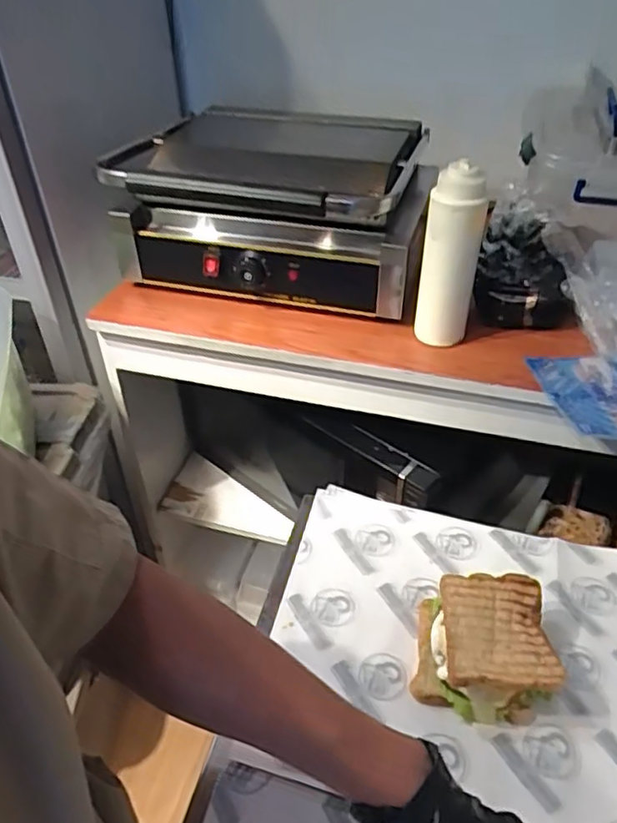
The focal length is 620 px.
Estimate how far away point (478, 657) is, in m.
0.511
